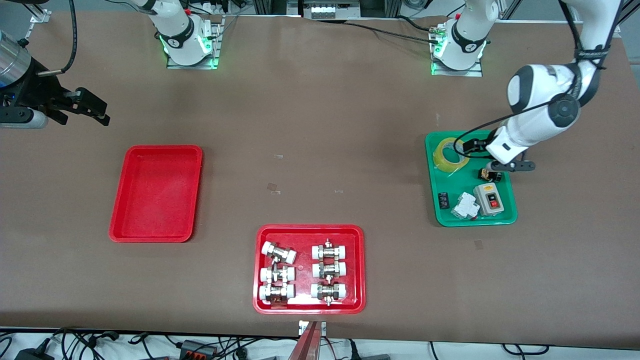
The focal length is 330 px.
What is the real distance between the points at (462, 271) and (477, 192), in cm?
25.9
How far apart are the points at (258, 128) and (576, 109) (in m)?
0.910
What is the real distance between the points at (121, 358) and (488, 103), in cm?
147.2
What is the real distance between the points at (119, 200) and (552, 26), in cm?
177.1
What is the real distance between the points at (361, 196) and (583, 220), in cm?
72.8
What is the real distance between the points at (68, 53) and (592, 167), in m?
2.000
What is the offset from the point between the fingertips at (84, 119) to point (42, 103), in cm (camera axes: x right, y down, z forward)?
1.6, -0.6, -12.2
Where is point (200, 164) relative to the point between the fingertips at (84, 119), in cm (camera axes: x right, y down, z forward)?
8.1, 7.4, 43.9
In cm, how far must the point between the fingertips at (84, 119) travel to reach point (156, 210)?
46.0
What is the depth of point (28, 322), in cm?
97.8
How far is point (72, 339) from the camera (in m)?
0.961
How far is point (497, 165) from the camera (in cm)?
83.7
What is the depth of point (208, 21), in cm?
133.6
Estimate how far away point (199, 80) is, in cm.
125.1
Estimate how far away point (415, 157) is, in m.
1.146
